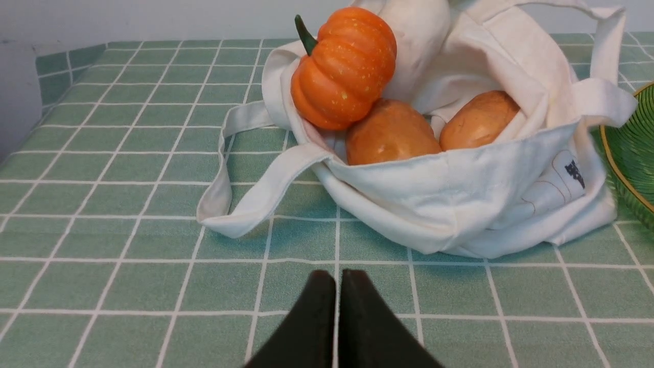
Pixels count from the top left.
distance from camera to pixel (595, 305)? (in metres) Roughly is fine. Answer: 0.27
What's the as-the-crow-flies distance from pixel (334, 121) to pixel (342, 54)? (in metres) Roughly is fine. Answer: 0.04
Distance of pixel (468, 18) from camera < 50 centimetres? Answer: yep
